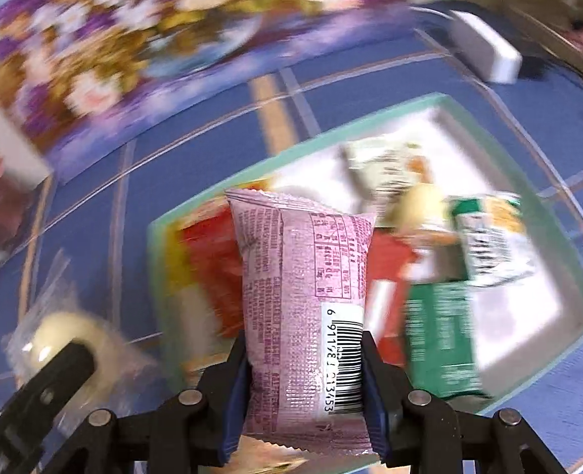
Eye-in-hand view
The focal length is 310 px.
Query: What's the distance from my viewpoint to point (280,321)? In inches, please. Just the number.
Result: 3.8
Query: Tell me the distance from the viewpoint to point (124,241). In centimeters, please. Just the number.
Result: 30.5
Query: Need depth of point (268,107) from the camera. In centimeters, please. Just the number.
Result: 33.3
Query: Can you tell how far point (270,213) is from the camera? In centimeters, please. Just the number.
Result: 11.6
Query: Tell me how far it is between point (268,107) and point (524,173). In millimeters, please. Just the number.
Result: 275
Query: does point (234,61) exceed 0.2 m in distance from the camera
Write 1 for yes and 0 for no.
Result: 1
